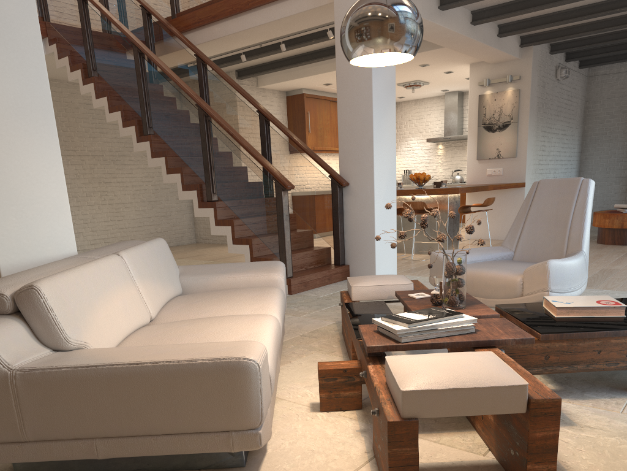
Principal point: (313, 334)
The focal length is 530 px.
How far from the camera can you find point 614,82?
10277 millimetres

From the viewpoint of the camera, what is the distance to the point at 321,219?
6021 millimetres

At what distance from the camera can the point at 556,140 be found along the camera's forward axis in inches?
375

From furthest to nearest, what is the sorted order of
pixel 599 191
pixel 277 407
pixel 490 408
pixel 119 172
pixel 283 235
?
pixel 599 191
pixel 119 172
pixel 283 235
pixel 277 407
pixel 490 408

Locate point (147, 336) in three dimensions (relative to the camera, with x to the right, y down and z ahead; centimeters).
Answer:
(-75, 1, 241)

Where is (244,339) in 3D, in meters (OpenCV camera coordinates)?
(-0.29, 0.02, 2.24)

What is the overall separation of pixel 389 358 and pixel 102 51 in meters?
6.24

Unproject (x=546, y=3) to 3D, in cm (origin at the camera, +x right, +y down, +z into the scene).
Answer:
(271, -385, 621)

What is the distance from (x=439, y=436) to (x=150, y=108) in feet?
17.7

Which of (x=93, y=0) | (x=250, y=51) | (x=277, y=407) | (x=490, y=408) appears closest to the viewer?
(x=490, y=408)

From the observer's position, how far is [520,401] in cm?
168

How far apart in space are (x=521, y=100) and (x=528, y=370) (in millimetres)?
7316

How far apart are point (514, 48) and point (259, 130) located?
14.4ft

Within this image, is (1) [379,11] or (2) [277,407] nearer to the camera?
(1) [379,11]

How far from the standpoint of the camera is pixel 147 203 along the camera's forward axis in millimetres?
10095

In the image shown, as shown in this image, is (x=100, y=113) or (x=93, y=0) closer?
(x=93, y=0)

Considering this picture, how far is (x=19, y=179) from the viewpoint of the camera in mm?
2898

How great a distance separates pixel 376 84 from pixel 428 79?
523cm

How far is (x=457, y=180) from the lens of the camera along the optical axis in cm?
1151

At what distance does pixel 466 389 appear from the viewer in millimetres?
1670

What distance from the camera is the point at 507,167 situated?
8.69 m

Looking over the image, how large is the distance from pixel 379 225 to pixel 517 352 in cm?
350

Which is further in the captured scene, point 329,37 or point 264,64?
point 264,64
